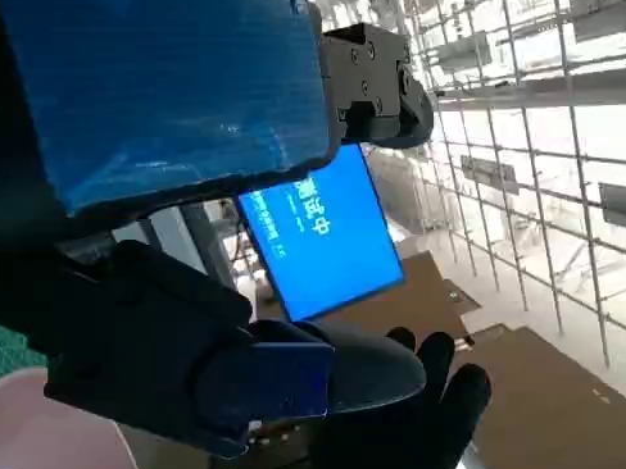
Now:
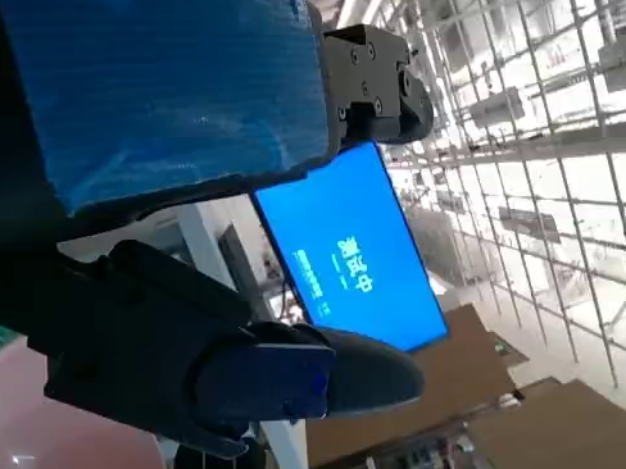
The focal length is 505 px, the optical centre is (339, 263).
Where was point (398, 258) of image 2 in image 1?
[357, 201]
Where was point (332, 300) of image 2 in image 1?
[288, 242]
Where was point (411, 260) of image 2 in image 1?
[370, 204]
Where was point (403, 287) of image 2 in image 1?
[361, 231]
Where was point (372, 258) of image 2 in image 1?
[330, 200]
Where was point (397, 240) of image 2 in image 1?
[356, 182]
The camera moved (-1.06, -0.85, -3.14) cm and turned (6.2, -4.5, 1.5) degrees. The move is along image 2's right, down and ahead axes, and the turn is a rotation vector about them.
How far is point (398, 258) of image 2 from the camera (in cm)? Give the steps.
In image 1: (357, 201)
Lens distortion: small
Corrected for the turn = (357, 201) rotated by (-6.2, 4.5, -1.5) degrees = (396, 255)
Parallax in y = 255 - 258 = -3 px, too small to triangulate
Estimated depth: about 137.4 cm
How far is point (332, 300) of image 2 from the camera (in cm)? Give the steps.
In image 1: (288, 242)
Lens distortion: small
Corrected for the turn = (288, 242) rotated by (-6.2, 4.5, -1.5) degrees = (328, 298)
Parallax in x = 328 - 332 = -4 px, too small to triangulate
Estimated depth: about 135.8 cm
